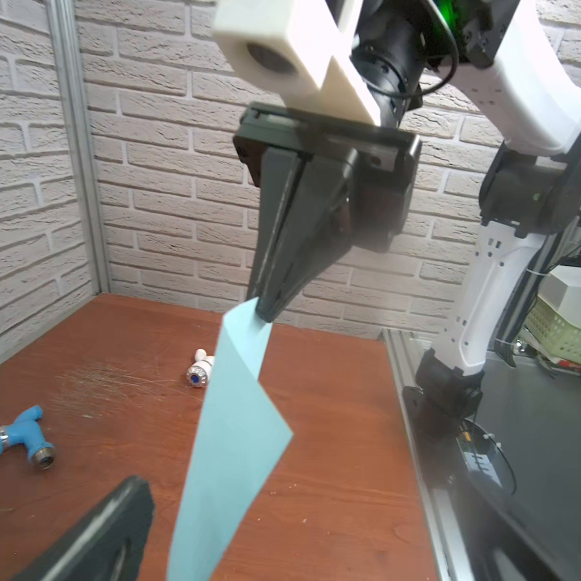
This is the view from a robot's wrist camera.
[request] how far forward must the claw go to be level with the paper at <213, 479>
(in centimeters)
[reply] 1.2cm
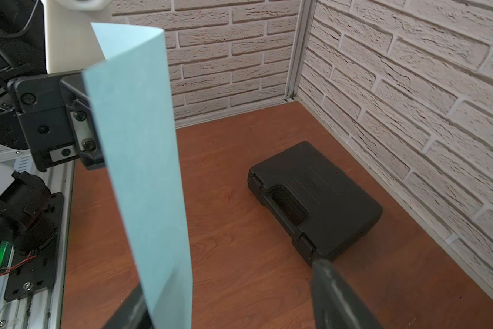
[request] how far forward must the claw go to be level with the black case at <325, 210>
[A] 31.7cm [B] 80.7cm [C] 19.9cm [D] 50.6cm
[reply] A
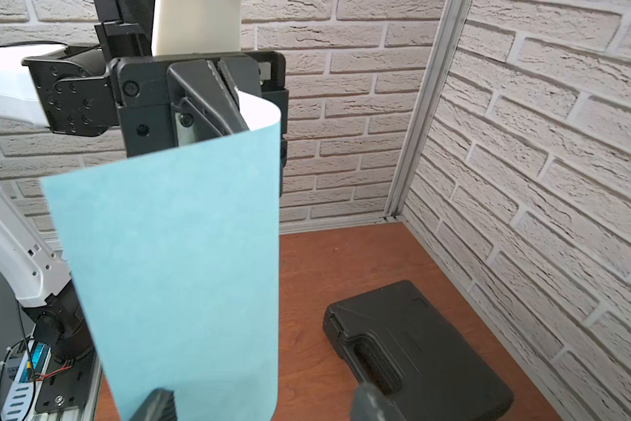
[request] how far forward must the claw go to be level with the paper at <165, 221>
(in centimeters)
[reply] 1.2cm
